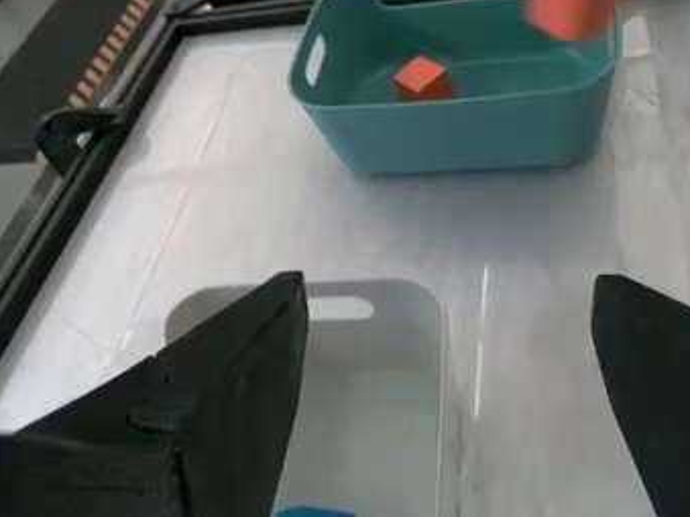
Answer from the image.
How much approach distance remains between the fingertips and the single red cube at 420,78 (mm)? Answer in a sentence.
Along the tool axis, the single red cube at 420,78 sits beyond the tool tip by 361 millimetres.

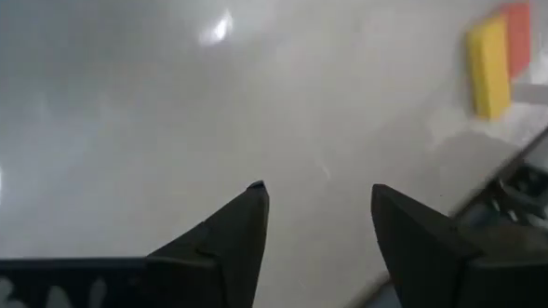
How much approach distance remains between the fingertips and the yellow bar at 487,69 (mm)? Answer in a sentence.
Along the tool axis, the yellow bar at 487,69 sits beyond the tool tip by 186 millimetres.

